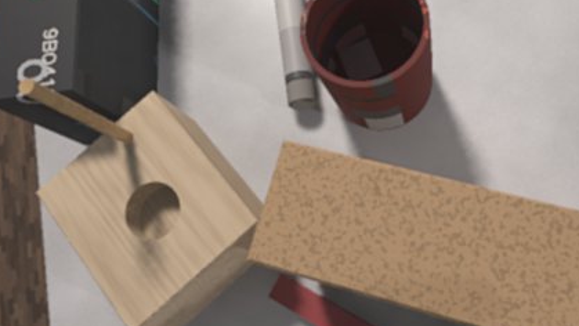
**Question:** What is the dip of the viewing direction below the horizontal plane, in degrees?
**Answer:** 70

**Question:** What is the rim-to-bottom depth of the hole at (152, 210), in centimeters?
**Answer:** 1.0

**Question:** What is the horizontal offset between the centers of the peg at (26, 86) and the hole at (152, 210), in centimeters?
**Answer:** 2.8

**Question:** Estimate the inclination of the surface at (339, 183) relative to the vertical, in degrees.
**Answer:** 90

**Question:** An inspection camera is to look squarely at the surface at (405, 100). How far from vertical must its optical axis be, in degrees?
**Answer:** 89

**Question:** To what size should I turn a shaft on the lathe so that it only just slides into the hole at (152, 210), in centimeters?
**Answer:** 2.0

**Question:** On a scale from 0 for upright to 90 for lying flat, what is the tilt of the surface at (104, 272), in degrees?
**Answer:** 90

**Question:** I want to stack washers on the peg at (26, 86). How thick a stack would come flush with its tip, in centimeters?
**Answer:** 5.1

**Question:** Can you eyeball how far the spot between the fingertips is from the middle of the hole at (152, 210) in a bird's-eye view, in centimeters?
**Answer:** 9.2

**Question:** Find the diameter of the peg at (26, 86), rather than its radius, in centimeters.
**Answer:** 0.4

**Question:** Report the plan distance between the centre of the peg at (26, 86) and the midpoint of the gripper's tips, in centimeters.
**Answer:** 11.4

